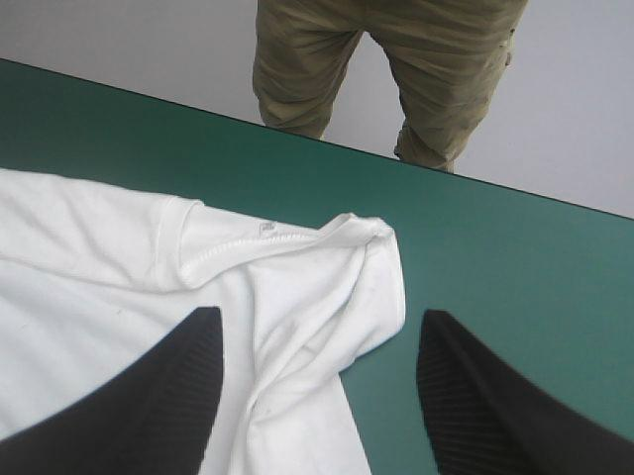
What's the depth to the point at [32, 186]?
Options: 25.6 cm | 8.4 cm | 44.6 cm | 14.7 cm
44.6 cm
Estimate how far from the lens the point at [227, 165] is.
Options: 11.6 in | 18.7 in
18.7 in
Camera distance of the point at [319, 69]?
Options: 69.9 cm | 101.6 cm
69.9 cm
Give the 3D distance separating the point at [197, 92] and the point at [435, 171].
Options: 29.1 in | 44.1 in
44.1 in
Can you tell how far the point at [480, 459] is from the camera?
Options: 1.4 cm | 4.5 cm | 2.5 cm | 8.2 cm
8.2 cm
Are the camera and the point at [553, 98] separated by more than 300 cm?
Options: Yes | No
No
